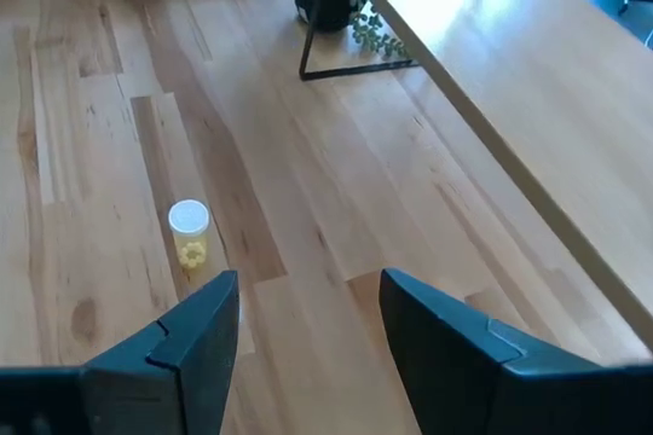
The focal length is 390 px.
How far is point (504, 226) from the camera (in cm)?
38.0
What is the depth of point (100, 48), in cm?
43.2
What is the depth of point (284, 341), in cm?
29.0
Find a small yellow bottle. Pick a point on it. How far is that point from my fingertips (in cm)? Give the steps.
Where the fingertips would meet: at (317, 284), depth ≈ 10.9 cm
Small yellow bottle: at (189, 213), depth ≈ 26.6 cm
Forward = object depth - fingertip depth = 26.6 - 10.9 = 15.7 cm
Right of the fingertips ≈ -7.1 cm
Down from the fingertips ≈ -2.2 cm
Distance = √(forward² + right² + down²) = √(15.7² + (-7.1)² + (-2.2)²) = 17.4 cm
